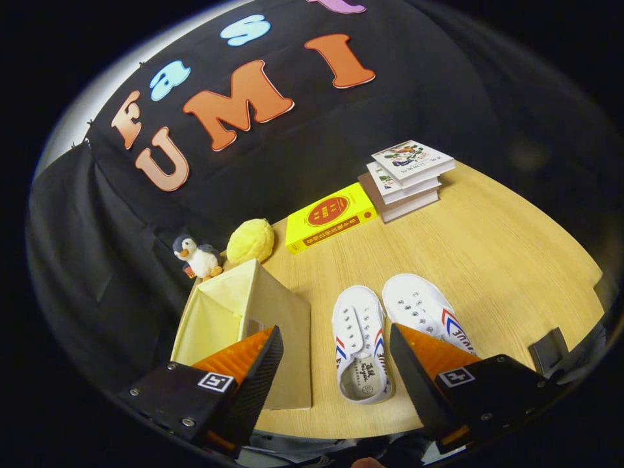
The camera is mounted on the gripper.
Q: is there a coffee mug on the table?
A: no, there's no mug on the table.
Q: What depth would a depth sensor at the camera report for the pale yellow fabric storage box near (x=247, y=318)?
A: 9.6 inches
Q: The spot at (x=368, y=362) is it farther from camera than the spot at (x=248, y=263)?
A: No
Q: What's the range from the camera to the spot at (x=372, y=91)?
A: 22.1 inches
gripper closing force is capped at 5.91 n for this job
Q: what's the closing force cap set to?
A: 5.91 n
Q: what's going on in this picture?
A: a two-fingered gripper is over a wooden table with a pair of white sneakers, an open box, some books, a yellow box and a plush toy, with colourful letters on a black cloth behind.
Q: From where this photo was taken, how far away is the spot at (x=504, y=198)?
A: 13.3 inches
